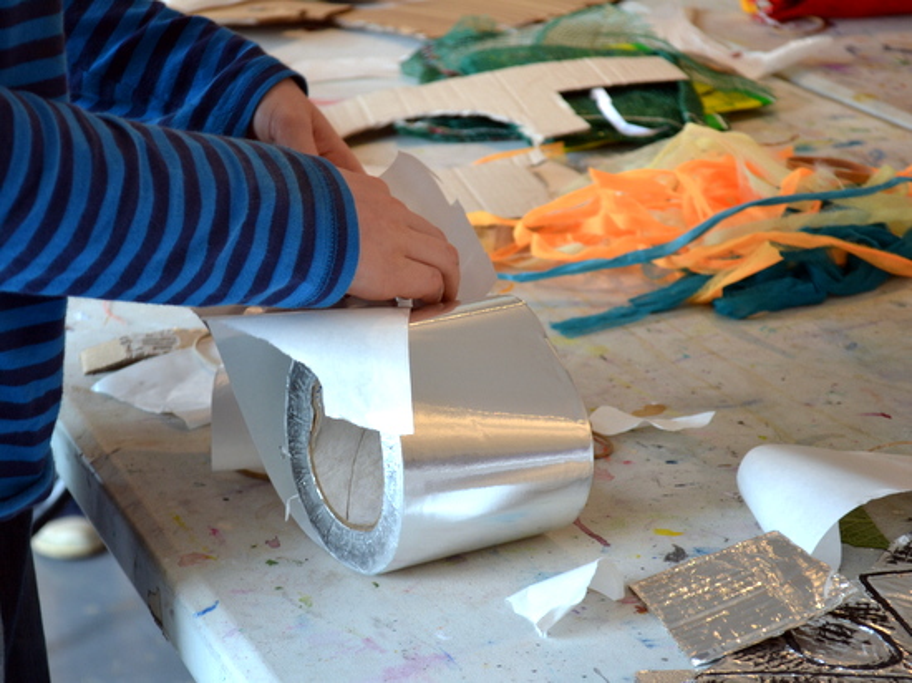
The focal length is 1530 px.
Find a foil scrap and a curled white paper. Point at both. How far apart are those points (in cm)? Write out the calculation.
Foil scrap: pixel (742, 595), depth ≈ 66.1 cm
Curled white paper: pixel (632, 421), depth ≈ 81.6 cm
Offset in the image plane ≈ 7.3 cm
Depth offset = 81.6 - 66.1 = 15.5 cm
Distance = √(offset in the image plane² + depth offset²) = √(7.3² + 15.5²) = 17.1 cm
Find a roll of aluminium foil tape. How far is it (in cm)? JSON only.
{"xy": [453, 450], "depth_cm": 67.1}
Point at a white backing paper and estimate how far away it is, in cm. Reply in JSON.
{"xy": [347, 360], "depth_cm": 64.8}
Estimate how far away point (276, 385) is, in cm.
74.0
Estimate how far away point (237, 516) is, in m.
0.74
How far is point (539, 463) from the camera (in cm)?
68.8
